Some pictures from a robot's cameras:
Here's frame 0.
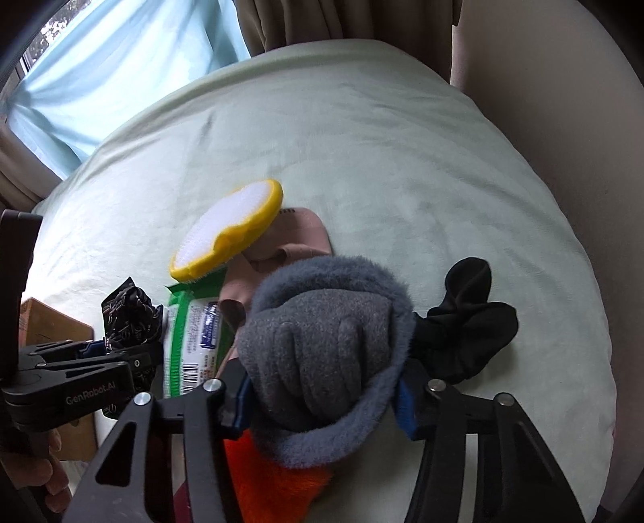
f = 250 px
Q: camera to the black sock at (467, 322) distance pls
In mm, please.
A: 110
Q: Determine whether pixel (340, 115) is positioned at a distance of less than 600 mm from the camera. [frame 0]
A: Yes
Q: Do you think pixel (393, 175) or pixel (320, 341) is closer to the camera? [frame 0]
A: pixel (320, 341)
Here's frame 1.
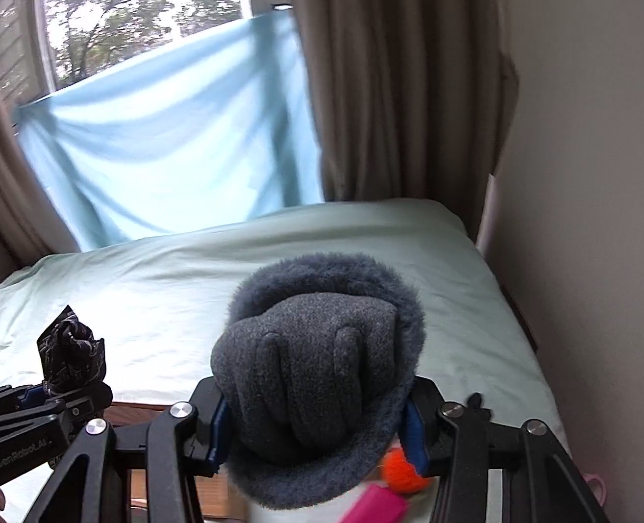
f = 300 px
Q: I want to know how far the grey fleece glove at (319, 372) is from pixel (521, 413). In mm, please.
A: 488
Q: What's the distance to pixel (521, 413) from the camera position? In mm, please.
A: 369
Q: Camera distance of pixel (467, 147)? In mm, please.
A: 785
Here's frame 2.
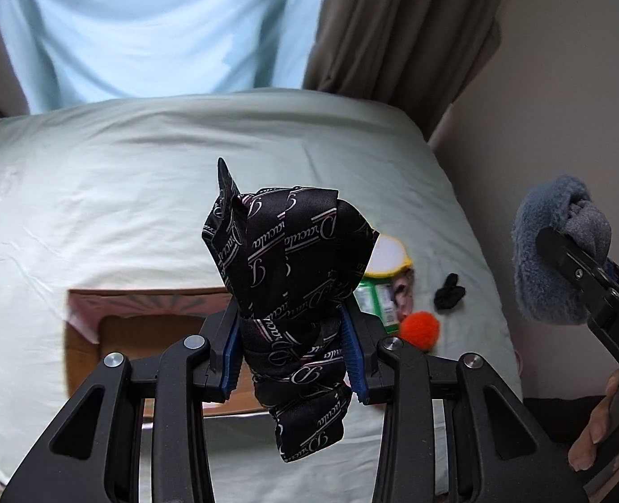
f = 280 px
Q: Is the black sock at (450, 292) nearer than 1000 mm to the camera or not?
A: Yes
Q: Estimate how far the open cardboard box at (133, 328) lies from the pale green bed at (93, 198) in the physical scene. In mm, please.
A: 292
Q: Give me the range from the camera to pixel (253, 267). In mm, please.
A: 92
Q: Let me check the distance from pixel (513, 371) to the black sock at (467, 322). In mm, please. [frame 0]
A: 60
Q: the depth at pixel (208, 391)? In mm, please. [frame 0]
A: 72
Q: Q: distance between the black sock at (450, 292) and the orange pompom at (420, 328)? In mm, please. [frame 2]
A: 120
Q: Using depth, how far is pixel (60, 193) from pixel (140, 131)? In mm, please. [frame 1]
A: 506
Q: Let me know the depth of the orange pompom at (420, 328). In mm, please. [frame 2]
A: 413
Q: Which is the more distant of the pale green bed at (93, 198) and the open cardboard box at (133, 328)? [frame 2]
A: pale green bed
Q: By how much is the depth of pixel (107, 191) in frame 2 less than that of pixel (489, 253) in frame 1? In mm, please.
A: 424
